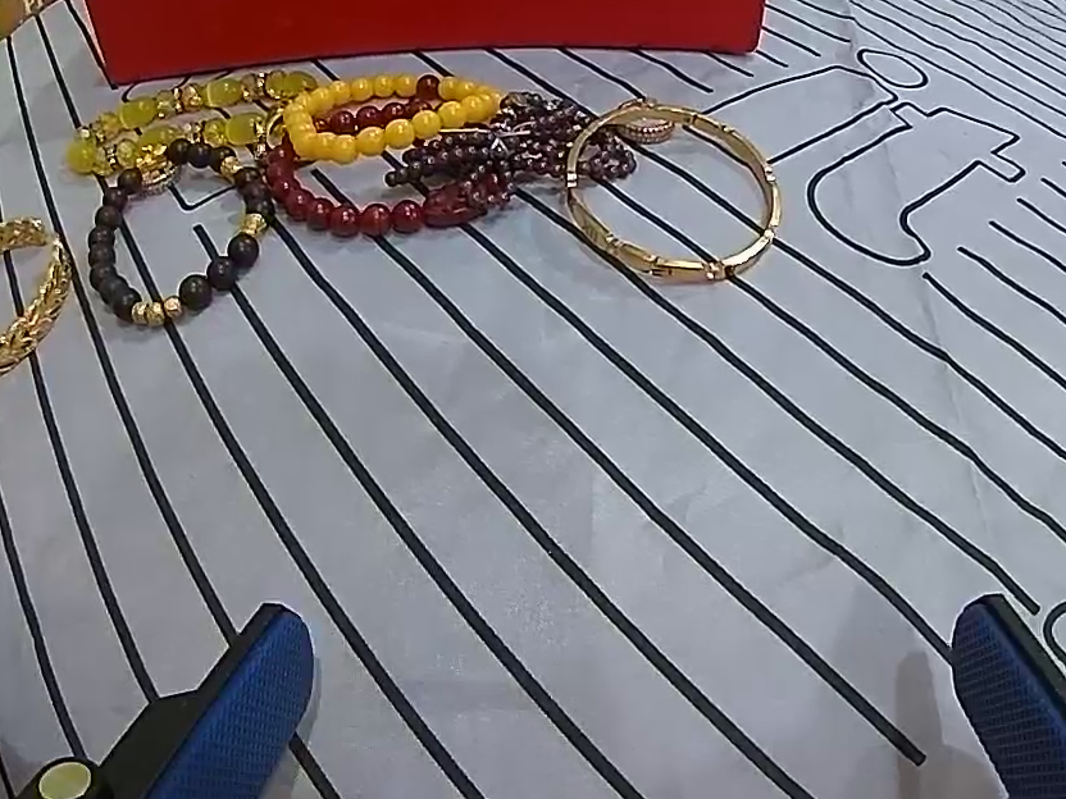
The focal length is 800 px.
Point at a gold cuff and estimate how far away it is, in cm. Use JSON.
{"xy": [632, 112], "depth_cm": 21.4}
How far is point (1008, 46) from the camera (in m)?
0.283
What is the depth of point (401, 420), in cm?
15.0
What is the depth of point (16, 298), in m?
0.168
